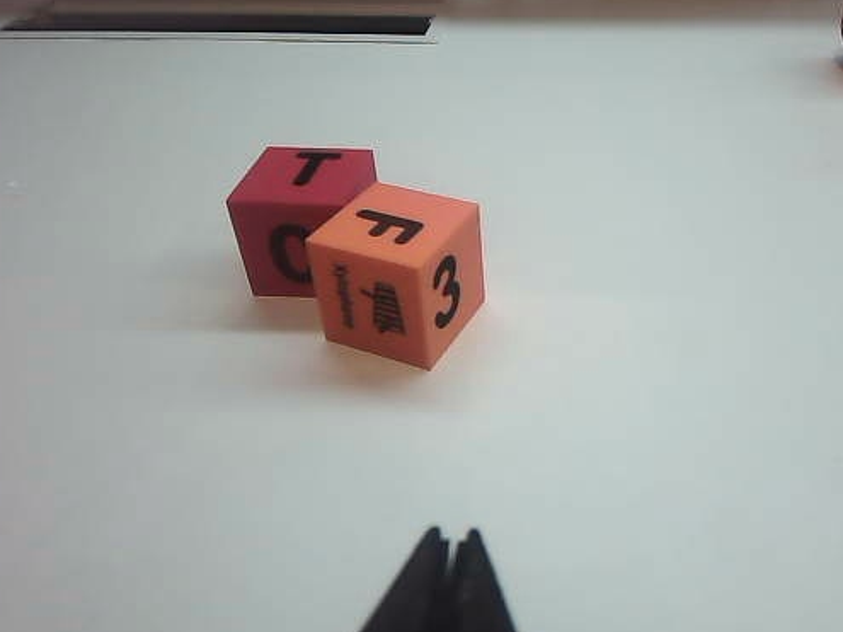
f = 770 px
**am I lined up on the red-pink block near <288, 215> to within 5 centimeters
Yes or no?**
No

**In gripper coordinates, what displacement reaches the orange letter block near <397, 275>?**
Left 4.3 centimeters, down 7.4 centimeters, forward 18.0 centimeters

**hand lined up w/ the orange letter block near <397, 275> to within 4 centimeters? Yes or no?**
No

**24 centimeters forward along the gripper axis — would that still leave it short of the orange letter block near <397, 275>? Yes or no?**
No

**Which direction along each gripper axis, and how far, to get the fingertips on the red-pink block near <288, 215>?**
Left 9.7 centimeters, down 7.3 centimeters, forward 22.5 centimeters

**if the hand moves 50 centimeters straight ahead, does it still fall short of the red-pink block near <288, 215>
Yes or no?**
No

